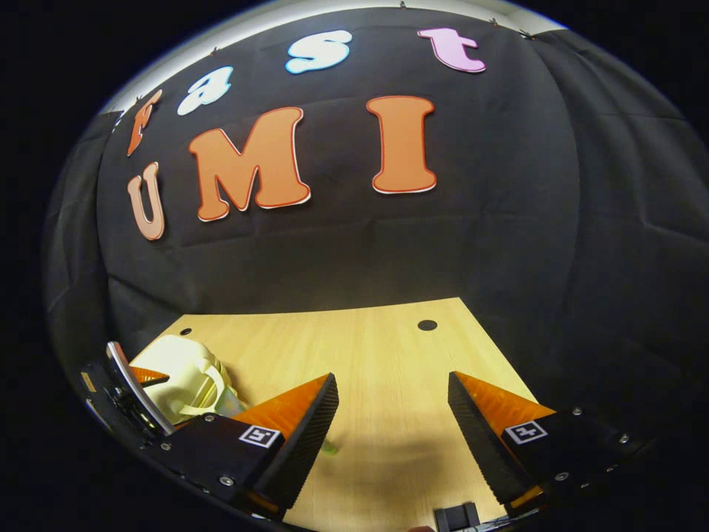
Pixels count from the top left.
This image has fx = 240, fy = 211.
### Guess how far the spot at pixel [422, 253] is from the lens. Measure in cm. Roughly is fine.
66 centimeters

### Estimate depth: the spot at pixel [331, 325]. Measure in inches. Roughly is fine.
27 inches

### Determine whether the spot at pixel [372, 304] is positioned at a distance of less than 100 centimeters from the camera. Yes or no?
Yes

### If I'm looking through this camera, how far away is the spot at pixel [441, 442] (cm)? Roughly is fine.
26 centimeters

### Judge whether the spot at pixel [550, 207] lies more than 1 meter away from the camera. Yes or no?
No

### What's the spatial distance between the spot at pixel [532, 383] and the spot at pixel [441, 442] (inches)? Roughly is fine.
26 inches

